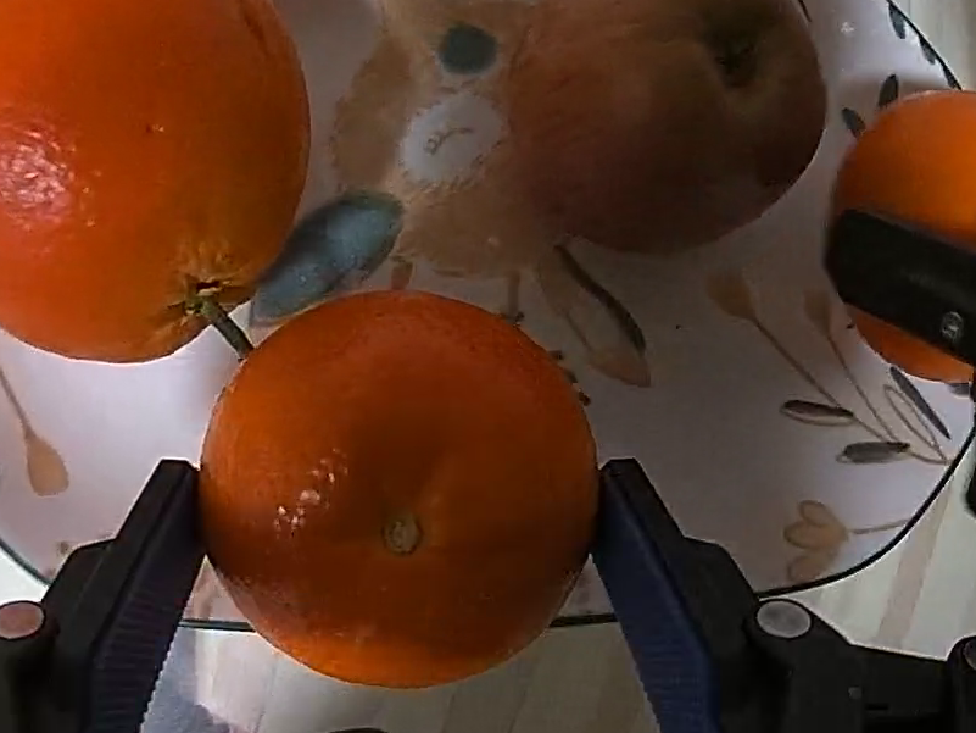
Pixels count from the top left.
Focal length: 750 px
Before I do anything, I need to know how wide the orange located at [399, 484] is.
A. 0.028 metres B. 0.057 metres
B. 0.057 metres
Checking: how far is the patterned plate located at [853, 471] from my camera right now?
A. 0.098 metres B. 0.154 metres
B. 0.154 metres
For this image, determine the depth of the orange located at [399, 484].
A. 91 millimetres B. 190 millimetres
A. 91 millimetres
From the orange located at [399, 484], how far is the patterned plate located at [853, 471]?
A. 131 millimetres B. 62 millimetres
A. 131 millimetres
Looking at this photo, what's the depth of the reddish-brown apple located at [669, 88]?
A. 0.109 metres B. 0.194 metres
A. 0.109 metres
